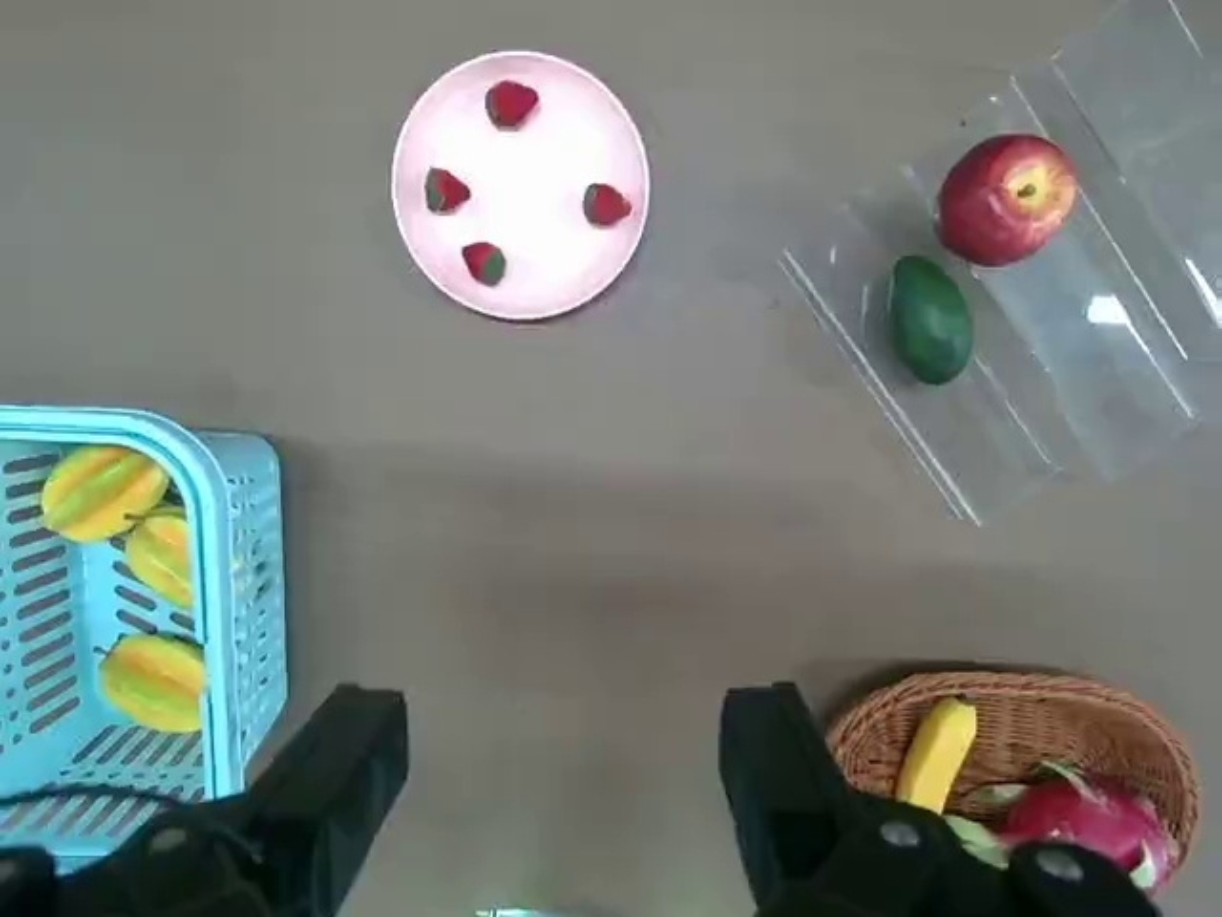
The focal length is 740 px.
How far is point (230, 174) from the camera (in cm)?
58.0
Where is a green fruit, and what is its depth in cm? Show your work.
Location: (930, 319)
Edges: (926, 259), (936, 384)
Size in the image = √((936 - 926)² + (384 - 259)²) = 125 px
True size ≈ 9.3 cm
Distance = focal length × true size / size in the image = 740 × 9.3 / 125 = 55.1 cm
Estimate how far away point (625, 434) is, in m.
0.624
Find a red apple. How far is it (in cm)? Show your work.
Location: (1007, 195)
Edges: (963, 157), (1046, 241)
Size in the image = √((1046 - 963)² + (241 - 157)²) = 118 px
True size ≈ 7.3 cm
Distance = focal length × true size / size in the image = 740 × 7.3 / 118 = 45.8 cm
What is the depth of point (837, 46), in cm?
57.4
